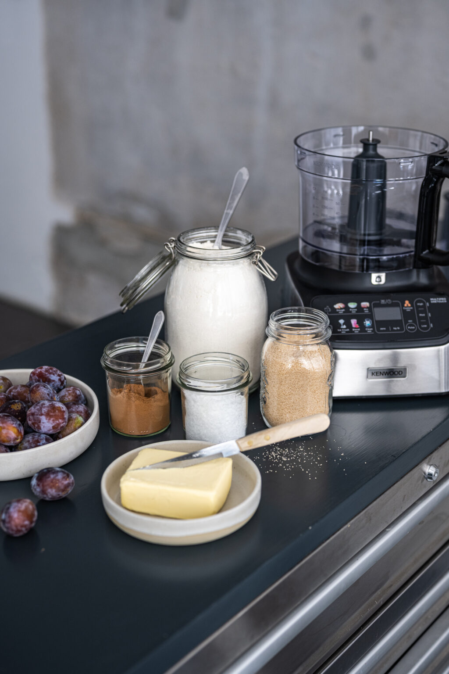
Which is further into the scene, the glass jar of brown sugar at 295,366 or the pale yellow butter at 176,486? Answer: The glass jar of brown sugar
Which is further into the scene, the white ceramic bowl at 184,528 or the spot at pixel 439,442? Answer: The spot at pixel 439,442
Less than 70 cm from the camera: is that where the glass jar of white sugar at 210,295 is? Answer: No
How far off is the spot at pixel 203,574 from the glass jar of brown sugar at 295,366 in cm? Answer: Approximately 27.0 cm
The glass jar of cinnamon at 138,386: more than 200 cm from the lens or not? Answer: No
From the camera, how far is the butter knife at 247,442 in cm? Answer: Approximately 100.1 cm
